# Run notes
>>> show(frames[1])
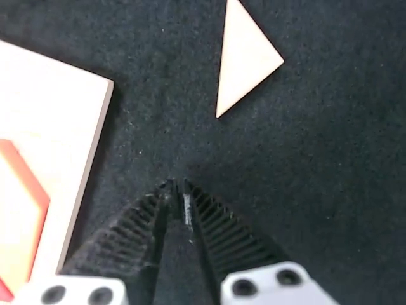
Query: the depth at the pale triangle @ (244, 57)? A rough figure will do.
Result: Approx. 5 inches.
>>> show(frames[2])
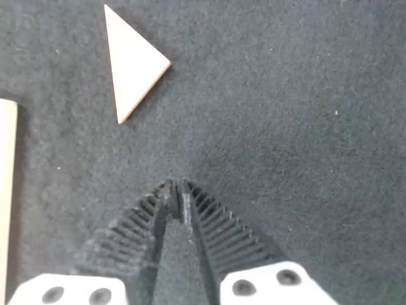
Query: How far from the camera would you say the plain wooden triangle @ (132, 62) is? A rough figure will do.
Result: Approx. 5 inches.
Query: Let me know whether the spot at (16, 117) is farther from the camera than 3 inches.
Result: Yes.
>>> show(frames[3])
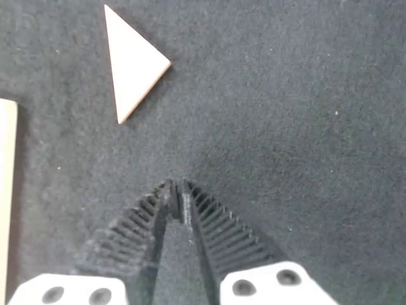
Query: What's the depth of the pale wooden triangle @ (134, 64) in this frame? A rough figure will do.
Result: Approx. 5 inches.
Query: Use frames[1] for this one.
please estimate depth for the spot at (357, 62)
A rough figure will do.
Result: Approx. 5 inches.
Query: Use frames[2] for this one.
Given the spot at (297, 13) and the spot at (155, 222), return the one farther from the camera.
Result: The spot at (297, 13).
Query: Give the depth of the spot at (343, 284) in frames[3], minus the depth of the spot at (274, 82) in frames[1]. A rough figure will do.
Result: 1 inch.
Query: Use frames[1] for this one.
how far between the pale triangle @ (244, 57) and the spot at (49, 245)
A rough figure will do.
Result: Approx. 5 inches.
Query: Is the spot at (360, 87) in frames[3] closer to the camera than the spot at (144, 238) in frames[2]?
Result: No.
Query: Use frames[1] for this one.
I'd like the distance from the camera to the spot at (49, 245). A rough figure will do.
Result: Approx. 5 inches.
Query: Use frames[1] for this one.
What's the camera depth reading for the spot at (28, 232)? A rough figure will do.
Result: Approx. 5 inches.
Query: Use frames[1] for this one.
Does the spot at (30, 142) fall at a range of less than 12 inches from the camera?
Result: Yes.
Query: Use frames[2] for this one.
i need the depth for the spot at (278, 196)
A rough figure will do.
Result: Approx. 6 inches.
